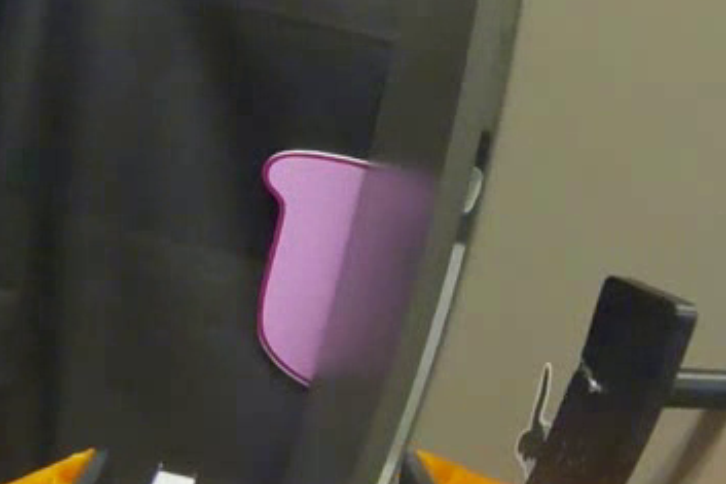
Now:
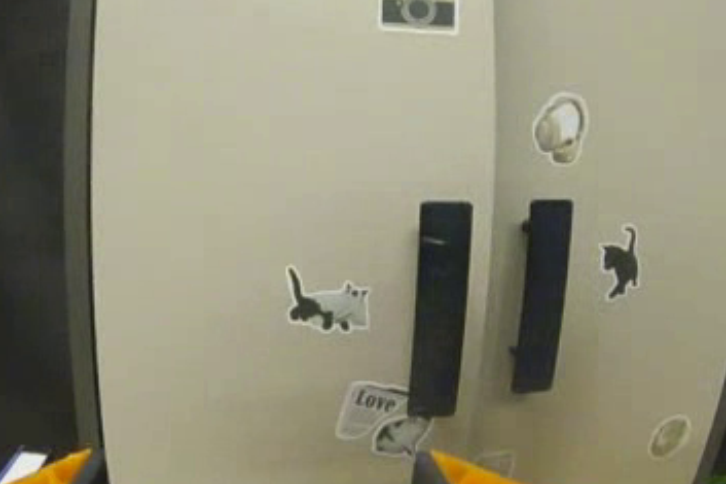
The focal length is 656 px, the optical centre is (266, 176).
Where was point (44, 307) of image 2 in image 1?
[198, 299]
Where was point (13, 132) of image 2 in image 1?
[214, 96]
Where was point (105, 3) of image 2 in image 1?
out of view
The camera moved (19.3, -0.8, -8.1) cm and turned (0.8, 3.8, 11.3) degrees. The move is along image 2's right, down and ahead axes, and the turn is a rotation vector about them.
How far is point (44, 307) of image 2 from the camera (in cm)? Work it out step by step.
Match in image 1: (198, 299)
Lens distortion: too large to triangulate
Depth by eye ≈ 78.2 cm
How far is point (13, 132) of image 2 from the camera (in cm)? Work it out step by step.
Match in image 1: (214, 96)
Lens distortion: too large to triangulate
Depth by eye ≈ 75.9 cm
